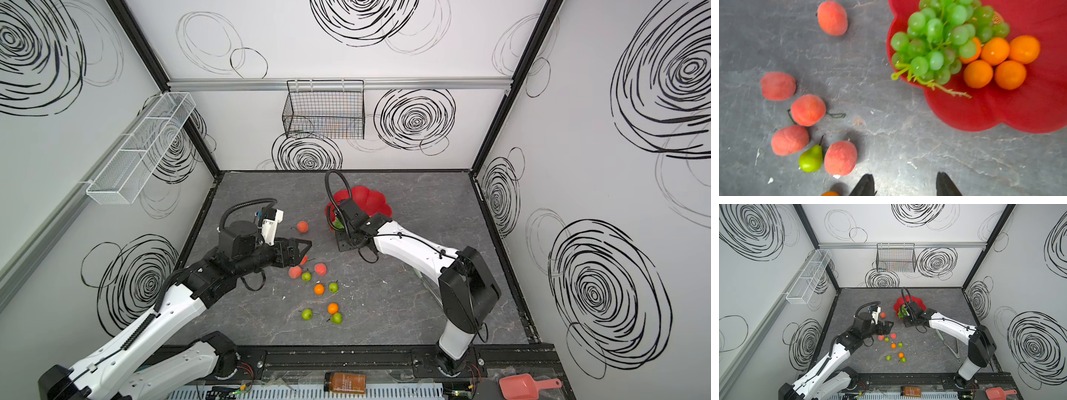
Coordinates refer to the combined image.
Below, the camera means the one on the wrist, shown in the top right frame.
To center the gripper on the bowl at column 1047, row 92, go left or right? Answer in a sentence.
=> Aligning the TCP with the bowl at column 1047, row 92 requires a shift to the right.
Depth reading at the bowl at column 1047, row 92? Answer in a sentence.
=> The distance from the camera to the bowl at column 1047, row 92 comes out to 16.3 centimeters.
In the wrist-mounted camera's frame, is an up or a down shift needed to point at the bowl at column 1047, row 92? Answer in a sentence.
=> To point right at the bowl at column 1047, row 92, the image-frame shift for the gripper is up.
